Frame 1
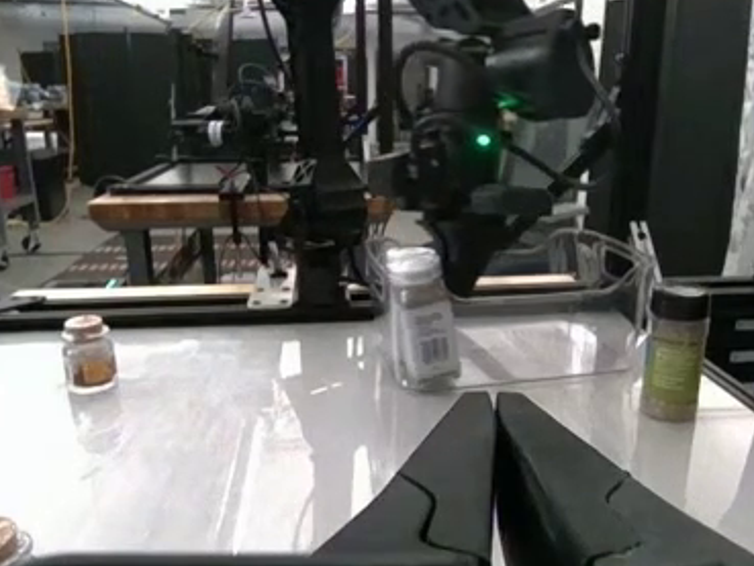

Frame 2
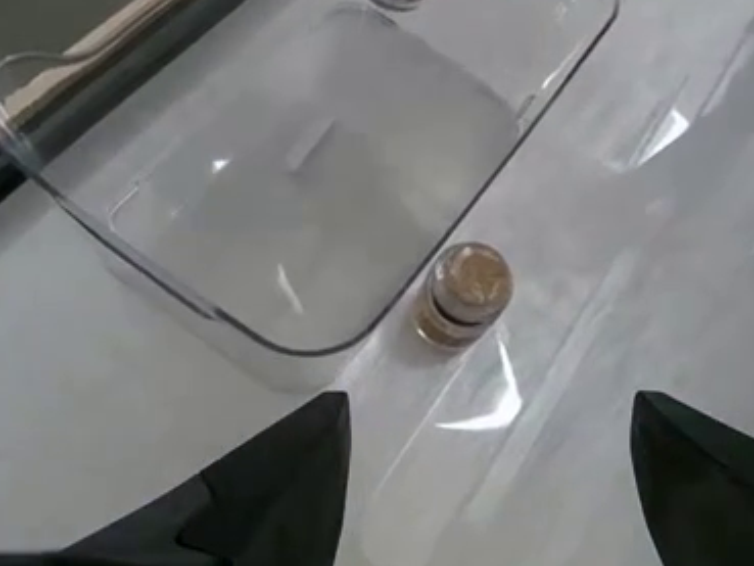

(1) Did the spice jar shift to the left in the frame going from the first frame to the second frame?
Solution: no
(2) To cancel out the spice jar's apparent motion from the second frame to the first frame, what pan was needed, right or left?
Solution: left
